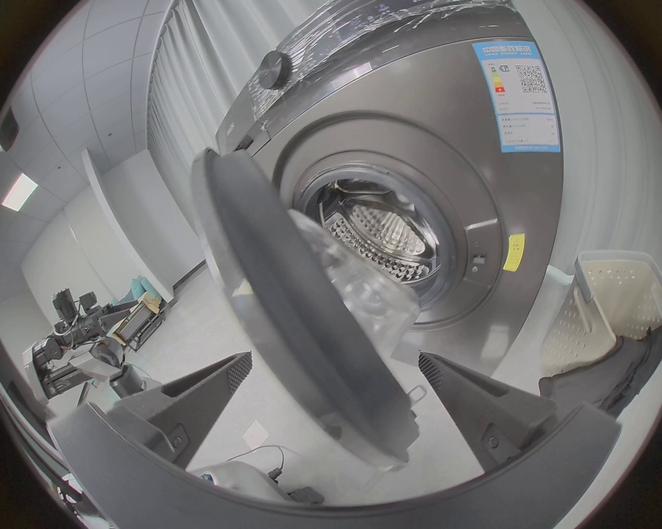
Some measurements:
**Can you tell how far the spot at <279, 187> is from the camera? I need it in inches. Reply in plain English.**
The camera is separated from the spot at <279, 187> by 13.6 inches.

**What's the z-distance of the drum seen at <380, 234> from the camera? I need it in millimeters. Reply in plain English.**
The drum seen at <380, 234> appears at a camera distance of 627 millimeters.

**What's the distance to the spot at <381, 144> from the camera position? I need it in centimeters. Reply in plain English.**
The distance from the camera to the spot at <381, 144> is 18.9 centimeters.

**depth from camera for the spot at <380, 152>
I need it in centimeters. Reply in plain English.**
Measured from the camera, the spot at <380, 152> is 19.7 centimeters away.

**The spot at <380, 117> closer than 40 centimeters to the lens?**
Yes

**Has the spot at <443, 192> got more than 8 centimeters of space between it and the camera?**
Yes

